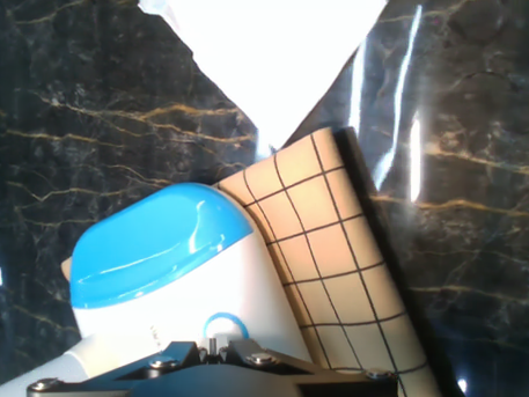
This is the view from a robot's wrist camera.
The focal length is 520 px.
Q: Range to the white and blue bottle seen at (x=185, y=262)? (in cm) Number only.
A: 27.7
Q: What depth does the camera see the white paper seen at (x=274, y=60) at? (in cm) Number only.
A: 26.1
